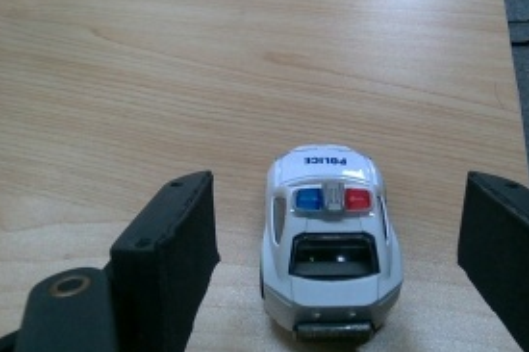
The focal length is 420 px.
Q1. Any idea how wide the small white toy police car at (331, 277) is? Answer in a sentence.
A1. The small white toy police car at (331, 277) is approximately 38 millimetres in width.

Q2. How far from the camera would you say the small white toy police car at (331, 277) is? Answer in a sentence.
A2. Seen from the camera, the small white toy police car at (331, 277) lies at a depth of 111 millimetres.

